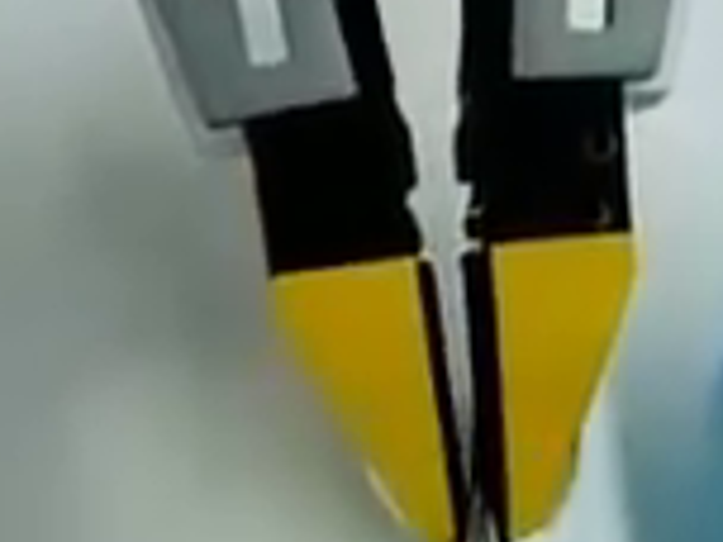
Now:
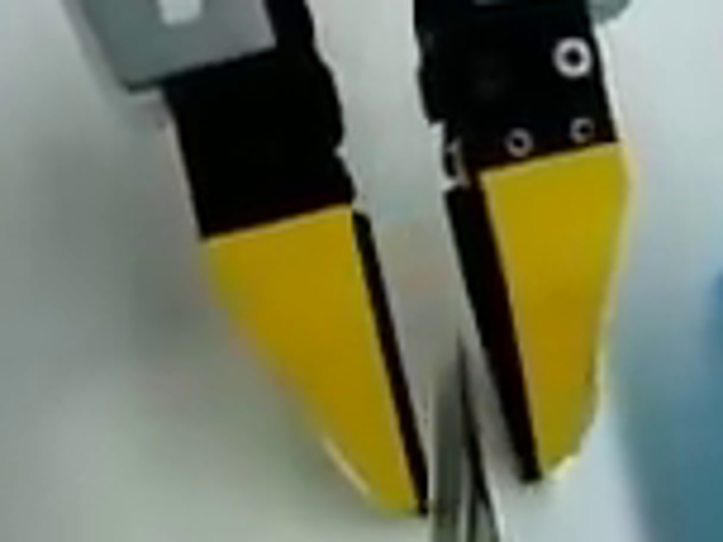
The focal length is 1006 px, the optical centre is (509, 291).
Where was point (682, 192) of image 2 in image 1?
[698, 275]
